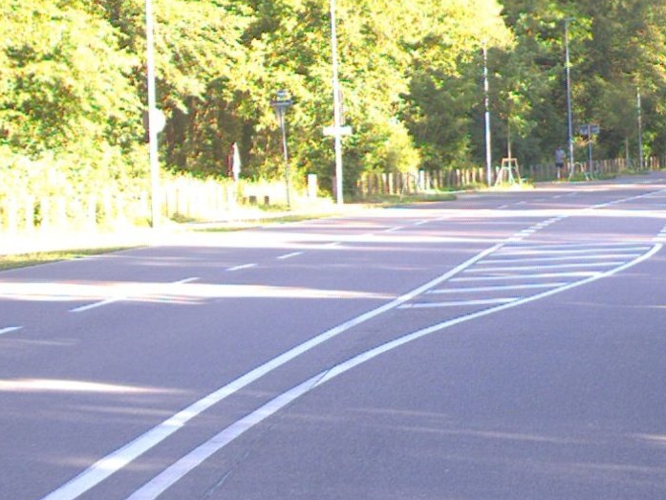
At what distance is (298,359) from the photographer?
24958 mm

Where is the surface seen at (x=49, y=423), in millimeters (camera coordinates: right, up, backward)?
(-1654, -1002, -19204)

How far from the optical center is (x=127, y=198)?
7596 centimetres

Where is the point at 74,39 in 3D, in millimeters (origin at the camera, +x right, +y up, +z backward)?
(-6092, 4915, -77370)

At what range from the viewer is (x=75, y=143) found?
260 ft

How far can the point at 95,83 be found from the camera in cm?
7773

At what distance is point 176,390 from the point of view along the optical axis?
2174cm

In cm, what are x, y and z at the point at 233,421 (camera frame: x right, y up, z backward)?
(-58, -100, -1930)

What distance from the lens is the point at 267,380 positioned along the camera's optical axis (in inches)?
893

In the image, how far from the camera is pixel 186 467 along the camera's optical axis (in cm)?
1659

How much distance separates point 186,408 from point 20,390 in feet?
6.51

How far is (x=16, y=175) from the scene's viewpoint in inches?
2695

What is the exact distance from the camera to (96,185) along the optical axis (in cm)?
7289
